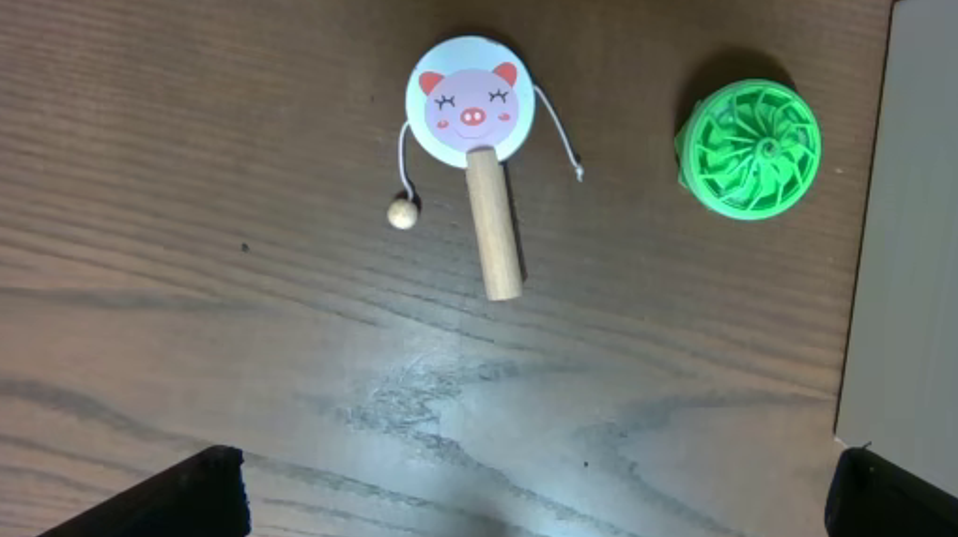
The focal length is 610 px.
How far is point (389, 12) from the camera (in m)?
0.238
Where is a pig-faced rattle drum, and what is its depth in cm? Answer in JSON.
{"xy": [472, 89], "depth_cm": 23.4}
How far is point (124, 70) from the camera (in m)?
0.239
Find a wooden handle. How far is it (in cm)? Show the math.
Position in the image: (483, 171)
Edges: (481, 148), (506, 298)
Span in the image = sqrt((506 - 481)**2 + (298 - 148)**2) = 152 px
Physical span ~ 5.9 cm
Depth = focal length * physical span / span in the image = 610 * 5.9 / 152 = 23.7 cm
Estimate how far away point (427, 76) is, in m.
0.233
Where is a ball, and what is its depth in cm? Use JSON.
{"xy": [401, 214], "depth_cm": 24.3}
